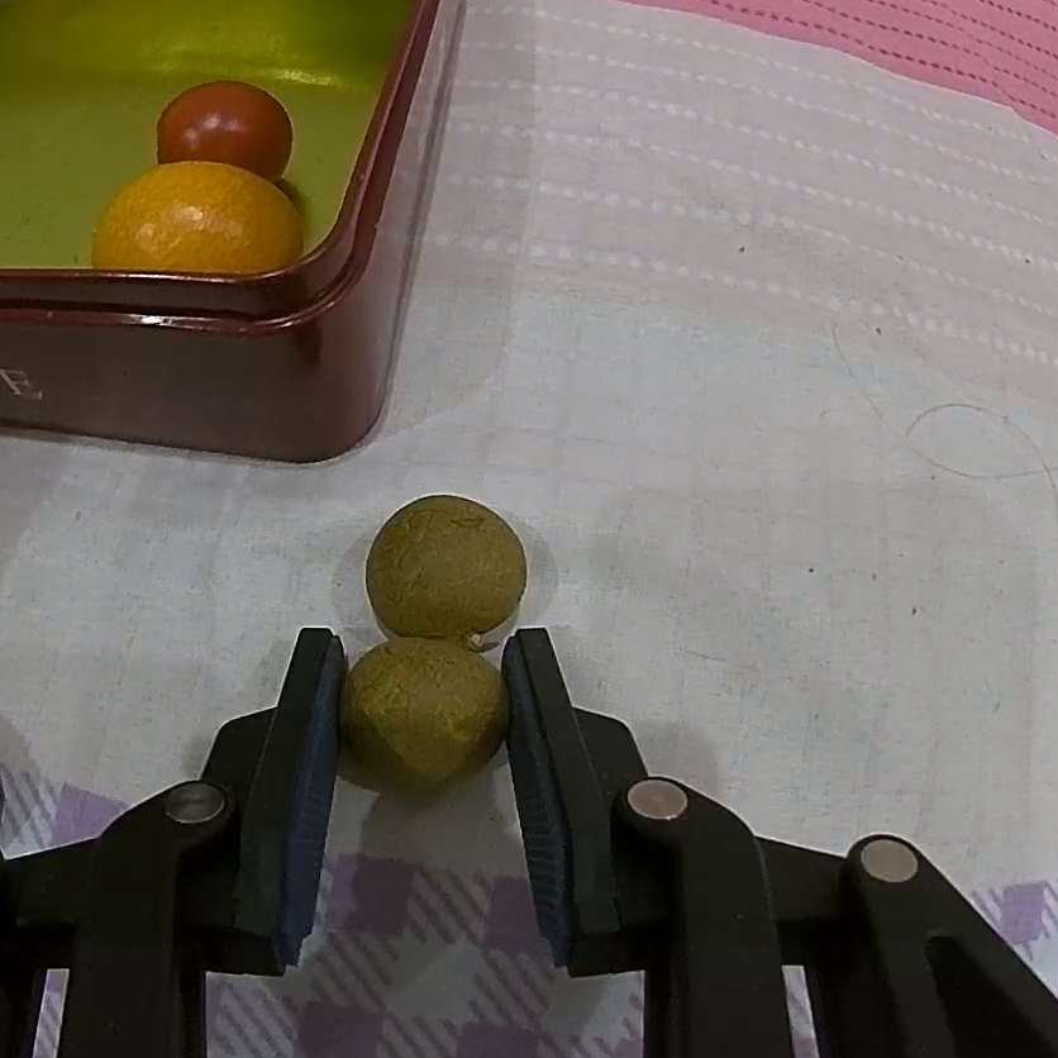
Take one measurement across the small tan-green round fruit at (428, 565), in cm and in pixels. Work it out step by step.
Real size ≈ 2.5 cm
Opposite edges: (368, 560), (525, 574)
Apparent size = √((525 - 368)² + (574 - 560)²) = 158 px
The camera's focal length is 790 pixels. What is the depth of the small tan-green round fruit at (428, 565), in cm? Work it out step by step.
Depth = focal length × real size / apparent size = 790 × 2.5 / 158 = 12.5 cm
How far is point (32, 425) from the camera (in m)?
0.147
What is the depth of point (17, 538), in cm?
14.0
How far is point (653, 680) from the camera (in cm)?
12.7
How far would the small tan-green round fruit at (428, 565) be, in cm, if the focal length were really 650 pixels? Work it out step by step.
Depth = focal length × real size / apparent size = 650 × 2.5 / 158 = 10.3 cm
